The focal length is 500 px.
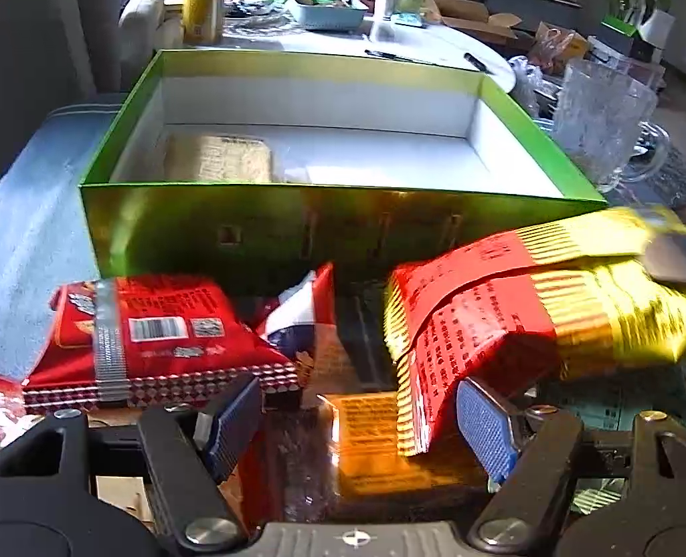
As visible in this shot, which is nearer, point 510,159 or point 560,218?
point 560,218

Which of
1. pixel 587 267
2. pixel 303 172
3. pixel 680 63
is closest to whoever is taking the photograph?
pixel 587 267

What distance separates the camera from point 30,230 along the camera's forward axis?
25.9cm

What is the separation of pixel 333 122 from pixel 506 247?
24.1 centimetres

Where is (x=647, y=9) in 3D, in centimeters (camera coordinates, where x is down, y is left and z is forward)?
(-150.1, -169.5, 212.6)

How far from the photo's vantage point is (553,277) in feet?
0.53

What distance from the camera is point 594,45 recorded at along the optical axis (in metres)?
2.18

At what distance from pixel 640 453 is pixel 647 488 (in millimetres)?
12

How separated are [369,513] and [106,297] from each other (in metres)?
0.12

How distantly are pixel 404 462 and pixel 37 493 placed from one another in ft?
0.37

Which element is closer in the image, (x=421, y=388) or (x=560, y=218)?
(x=421, y=388)

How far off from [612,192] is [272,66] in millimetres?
294

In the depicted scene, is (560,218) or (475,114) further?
(475,114)

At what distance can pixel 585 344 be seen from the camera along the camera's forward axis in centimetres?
14.4

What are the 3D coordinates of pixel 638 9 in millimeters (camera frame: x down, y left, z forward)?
(-1526, -1675, 2185)

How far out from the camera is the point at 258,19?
88.7cm

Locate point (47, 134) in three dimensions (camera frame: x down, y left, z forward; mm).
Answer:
(-114, 239, 342)

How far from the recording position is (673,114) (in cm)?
237.8

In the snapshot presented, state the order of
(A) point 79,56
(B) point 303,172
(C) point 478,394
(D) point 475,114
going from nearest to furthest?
(C) point 478,394 → (B) point 303,172 → (D) point 475,114 → (A) point 79,56

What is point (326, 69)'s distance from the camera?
13.91 inches

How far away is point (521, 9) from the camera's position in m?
2.17

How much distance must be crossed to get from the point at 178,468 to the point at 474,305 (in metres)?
0.11

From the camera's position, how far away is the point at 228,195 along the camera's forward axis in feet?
0.66
